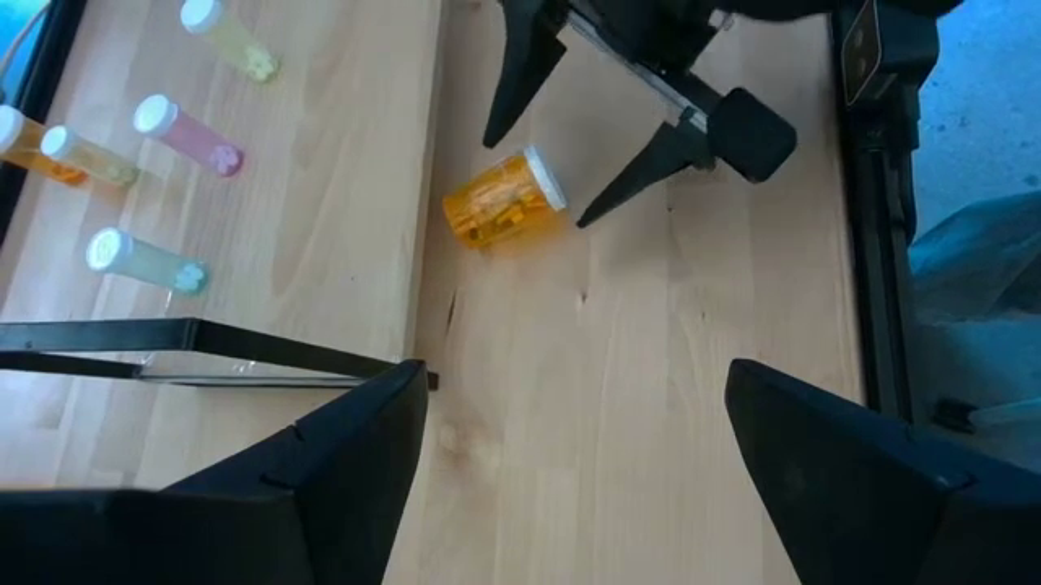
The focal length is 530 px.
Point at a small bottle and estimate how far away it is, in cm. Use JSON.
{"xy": [121, 254], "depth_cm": 29.9}
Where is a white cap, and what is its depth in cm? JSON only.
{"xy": [156, 112], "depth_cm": 32.1}
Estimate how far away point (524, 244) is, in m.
0.343
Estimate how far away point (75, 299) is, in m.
0.451
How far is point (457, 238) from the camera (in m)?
0.330
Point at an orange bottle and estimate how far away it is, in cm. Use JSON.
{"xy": [511, 197], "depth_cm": 31.3}
